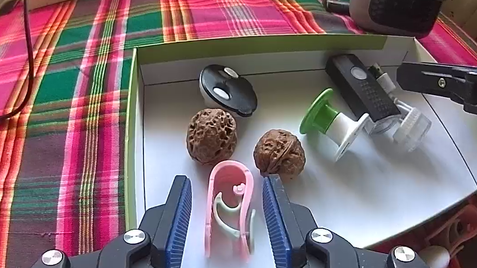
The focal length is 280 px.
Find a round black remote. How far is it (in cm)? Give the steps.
Position in the image: (227, 90)
Edges: (199, 73), (257, 104)
Apparent size = sqrt((257 - 199)^2 + (104 - 73)^2) = 66 px
True size: about 4.1 cm
Depth = focal length * true size / apparent size = 280 * 4.1 / 66 = 17.4 cm
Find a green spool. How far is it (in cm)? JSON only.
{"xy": [326, 120], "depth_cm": 15.5}
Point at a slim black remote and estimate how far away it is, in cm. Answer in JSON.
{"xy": [362, 87], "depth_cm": 17.5}
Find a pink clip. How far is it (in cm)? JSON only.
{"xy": [229, 212], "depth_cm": 12.4}
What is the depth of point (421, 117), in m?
0.15
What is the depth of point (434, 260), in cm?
9.6
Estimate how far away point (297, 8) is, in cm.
29.5
